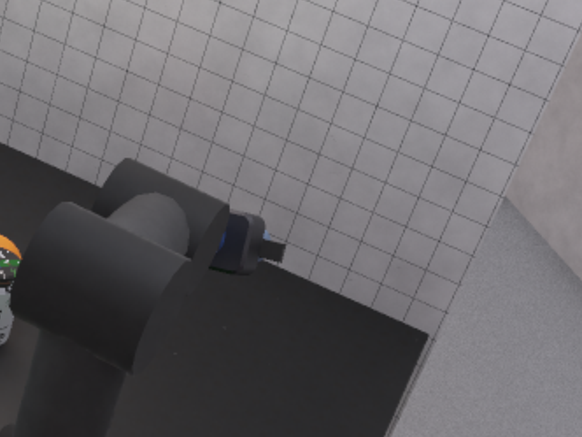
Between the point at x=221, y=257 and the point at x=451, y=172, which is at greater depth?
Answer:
point at x=451, y=172
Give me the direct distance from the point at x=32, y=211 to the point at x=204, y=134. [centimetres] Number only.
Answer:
22
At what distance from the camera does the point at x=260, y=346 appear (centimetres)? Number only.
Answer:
168
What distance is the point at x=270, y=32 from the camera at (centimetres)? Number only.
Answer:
171
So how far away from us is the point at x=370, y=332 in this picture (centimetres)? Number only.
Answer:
177
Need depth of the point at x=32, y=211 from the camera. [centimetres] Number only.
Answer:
176
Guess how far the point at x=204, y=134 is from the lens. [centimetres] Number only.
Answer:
179
